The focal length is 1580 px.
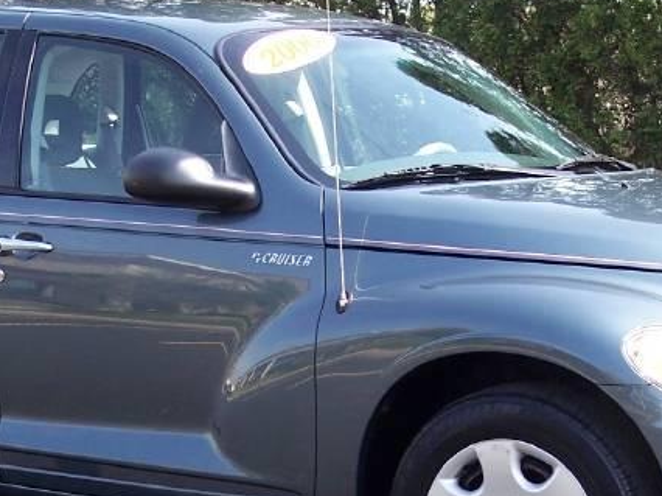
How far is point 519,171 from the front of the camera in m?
5.05

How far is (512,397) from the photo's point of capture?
4232 millimetres

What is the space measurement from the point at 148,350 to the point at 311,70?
42.0 inches

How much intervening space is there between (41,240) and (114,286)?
35 centimetres

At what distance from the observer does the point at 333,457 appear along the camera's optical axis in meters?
4.51

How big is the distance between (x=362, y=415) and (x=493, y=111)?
1.53 meters

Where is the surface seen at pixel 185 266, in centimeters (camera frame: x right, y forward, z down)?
(-44, 477, 6)

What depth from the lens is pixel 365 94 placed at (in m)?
5.18

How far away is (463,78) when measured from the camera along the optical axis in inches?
224

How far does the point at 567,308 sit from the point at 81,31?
204 centimetres

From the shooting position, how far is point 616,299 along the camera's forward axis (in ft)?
13.6

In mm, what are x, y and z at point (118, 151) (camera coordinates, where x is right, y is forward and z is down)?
(-678, 5091, -307)

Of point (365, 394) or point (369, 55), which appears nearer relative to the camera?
point (365, 394)

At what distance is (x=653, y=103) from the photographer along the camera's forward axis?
1073cm

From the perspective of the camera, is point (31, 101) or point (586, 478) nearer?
point (586, 478)

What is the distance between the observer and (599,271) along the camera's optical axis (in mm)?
4232

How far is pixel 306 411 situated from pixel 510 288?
72 centimetres

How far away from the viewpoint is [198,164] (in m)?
4.67

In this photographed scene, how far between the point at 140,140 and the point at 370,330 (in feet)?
3.70

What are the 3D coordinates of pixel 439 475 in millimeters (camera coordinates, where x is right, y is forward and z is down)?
(296, 4300, 622)

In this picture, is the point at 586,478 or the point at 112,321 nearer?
the point at 586,478
